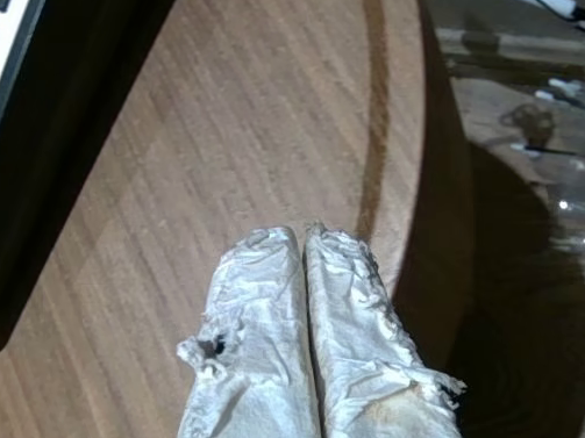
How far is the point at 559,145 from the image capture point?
0.70 m

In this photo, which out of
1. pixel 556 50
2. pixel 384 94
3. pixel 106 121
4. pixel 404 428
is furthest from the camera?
pixel 556 50

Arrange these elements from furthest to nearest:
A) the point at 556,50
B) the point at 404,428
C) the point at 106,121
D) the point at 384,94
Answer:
1. the point at 556,50
2. the point at 106,121
3. the point at 384,94
4. the point at 404,428

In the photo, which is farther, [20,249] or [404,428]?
[20,249]

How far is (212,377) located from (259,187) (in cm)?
14.6

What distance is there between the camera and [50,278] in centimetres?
25.2

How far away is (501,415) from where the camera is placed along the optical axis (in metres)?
0.77

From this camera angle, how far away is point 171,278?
237 millimetres

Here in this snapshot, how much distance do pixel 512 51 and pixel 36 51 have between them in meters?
0.63

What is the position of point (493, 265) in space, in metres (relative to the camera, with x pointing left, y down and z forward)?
(-0.208, 0.050, 0.797)

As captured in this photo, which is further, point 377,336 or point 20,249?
point 20,249

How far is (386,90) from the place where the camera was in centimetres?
21.9

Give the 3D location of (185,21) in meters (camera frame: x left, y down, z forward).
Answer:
(0.035, -0.064, 0.248)

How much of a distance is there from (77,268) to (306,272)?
16.1cm

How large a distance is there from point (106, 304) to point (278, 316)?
160 millimetres

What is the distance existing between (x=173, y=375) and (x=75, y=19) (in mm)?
113

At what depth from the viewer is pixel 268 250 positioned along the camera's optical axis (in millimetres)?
108

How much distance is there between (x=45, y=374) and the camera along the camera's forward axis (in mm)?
245

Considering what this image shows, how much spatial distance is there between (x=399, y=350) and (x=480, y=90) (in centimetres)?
77.0

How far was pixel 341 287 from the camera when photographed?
0.339ft

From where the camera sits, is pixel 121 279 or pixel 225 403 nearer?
pixel 225 403

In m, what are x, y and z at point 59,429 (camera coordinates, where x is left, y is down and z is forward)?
(0.077, 0.070, 0.238)

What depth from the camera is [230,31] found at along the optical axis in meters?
0.24
